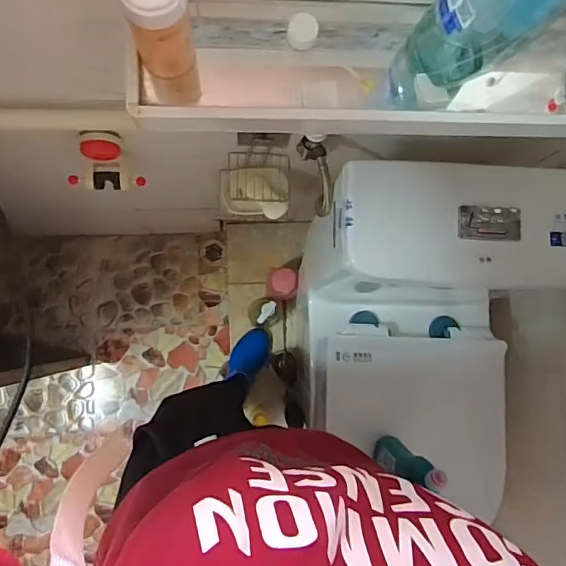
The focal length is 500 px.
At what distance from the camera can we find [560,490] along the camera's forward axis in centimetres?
104.6

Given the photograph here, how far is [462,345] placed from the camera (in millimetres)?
1026

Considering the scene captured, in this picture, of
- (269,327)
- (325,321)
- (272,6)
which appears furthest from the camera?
(269,327)

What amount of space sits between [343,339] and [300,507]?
73.3cm

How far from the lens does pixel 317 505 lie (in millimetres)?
284

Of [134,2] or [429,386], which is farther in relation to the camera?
[429,386]

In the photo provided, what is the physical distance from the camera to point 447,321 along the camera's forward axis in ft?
3.407

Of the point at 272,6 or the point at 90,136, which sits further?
the point at 90,136

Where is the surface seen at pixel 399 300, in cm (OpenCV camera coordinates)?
(24.1, 3.6, 104.2)

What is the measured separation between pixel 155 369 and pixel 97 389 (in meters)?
0.185

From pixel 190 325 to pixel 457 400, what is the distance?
0.820 metres

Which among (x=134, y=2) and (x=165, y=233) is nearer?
(x=134, y=2)

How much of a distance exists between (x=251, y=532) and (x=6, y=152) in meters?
1.346

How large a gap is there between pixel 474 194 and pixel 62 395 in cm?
125.0

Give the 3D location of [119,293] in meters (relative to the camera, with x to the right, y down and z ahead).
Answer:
(-0.491, 0.030, 1.514)

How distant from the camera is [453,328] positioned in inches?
40.67

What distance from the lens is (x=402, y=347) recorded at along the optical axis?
1044 millimetres

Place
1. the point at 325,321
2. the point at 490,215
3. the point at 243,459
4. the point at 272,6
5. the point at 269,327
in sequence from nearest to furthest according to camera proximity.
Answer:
the point at 243,459 < the point at 272,6 < the point at 490,215 < the point at 325,321 < the point at 269,327

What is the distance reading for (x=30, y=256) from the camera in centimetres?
143.3

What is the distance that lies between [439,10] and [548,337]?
0.884 meters

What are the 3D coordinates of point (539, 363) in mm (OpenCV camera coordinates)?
(565, 177, 1112)

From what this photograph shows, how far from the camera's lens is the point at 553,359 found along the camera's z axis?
3.529 feet

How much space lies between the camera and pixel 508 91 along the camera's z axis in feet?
2.761
